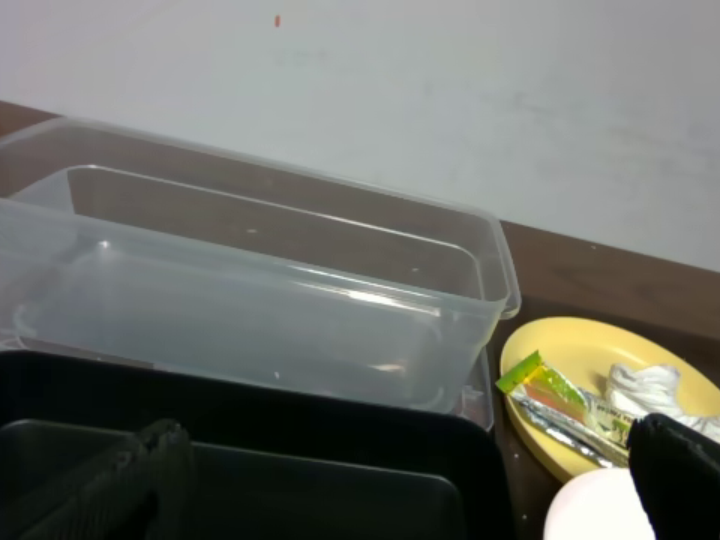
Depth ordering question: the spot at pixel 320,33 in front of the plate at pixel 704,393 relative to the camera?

no

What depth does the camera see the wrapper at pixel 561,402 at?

Maybe 31.9 centimeters.

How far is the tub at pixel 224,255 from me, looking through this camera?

I'd estimate 25.9 centimeters.

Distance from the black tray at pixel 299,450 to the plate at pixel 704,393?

That's roughly 30.7 centimeters.

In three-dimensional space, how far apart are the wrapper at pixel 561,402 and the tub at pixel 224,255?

Just about 23.6 centimeters.

